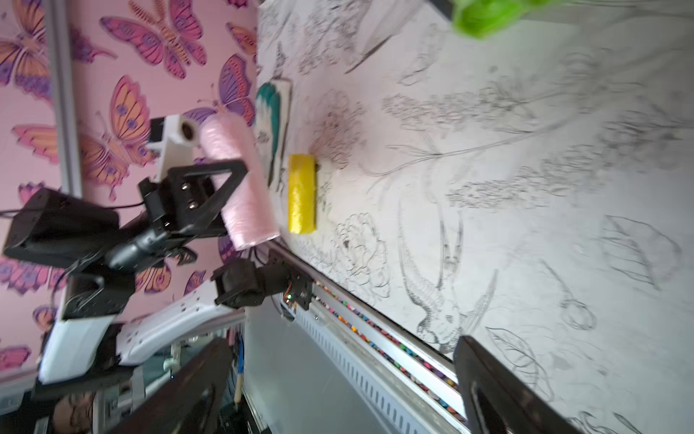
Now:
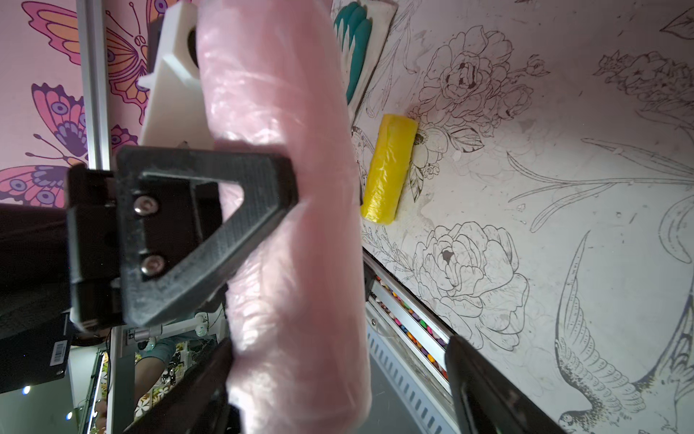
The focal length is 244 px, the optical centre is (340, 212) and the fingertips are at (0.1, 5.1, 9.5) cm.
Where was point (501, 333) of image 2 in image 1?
[381, 286]
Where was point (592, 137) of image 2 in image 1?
[389, 144]
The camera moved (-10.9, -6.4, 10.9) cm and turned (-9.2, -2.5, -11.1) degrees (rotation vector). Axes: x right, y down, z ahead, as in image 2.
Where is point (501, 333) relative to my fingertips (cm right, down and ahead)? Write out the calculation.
Same point in image 1: (381, 286)
Lens distortion: small
Corrected for the turn = (381, 286) rotated by (9.2, 2.5, 11.1) degrees = (379, 253)
Disparity in x = 379 − 501 = -122 px
Pixels from centre = 379 − 340 = 39 px
Depth = (focal length × move right − pixels from centre × move ahead) / disparity = (244 × (-10.9) − 39 × 10.9) / (-122) = (-2659.6 − 425.1) / (-122) = -3084.7 / (-122) = 25.3 cm
Right of the camera ≈ 16.8 cm
Down from the camera ≈ 11.6 cm
Offset = (right, down, depth) − fingertips = (16.8, 11.6, 25.3) − (0.1, 5.1, 9.5) = (16.7, 6.5, 15.8) cm
Would closing now pinch that exact spot? no
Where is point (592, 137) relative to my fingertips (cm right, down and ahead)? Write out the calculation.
Same point in image 1: (389, 144)
Lens distortion: small
Corrected for the turn = (389, 144) rotated by (9.2, 2.5, 11.1) degrees = (420, 111)
Disparity in x = 420 − 592 = -172 px
Pixels from centre = 420 − 340 = 80 px
Depth = (focal length × move right − pixels from centre × move ahead) / disparity = (244 × (-10.9) − 80 × 10.9) / (-172) = (-2659.6 − 872) / (-172) = -3531.6 / (-172) = 20.5 cm
Right of the camera ≈ 21.3 cm
Down from the camera ≈ -5.9 cm
Offset = (right, down, depth) − fingertips = (21.3, -5.9, 20.5) − (0.1, 5.1, 9.5) = (21.2, -11.0, 11.0) cm
Would closing now pinch that exact spot? no
